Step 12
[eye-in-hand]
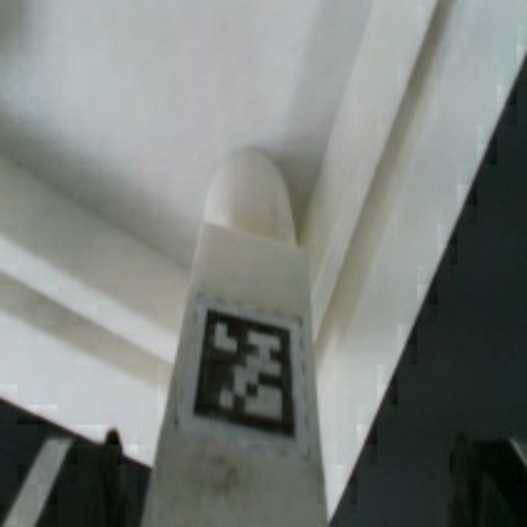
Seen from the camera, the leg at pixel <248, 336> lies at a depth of 0.089m.
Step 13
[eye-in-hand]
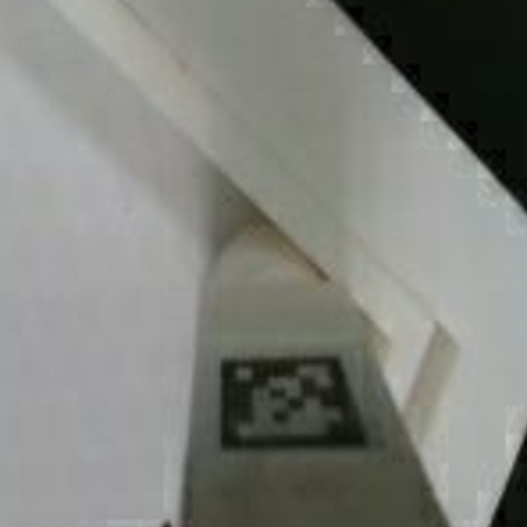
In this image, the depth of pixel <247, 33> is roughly 0.109m.
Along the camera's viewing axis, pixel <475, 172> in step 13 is 0.116m out.
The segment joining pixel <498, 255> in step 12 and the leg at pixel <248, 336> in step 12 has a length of 0.127m.
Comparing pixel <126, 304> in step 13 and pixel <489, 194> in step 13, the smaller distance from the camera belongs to pixel <489, 194> in step 13.
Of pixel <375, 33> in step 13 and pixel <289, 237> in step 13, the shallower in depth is pixel <289, 237> in step 13.
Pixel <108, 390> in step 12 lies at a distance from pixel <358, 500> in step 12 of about 0.126m.
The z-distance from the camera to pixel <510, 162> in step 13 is 0.148m.
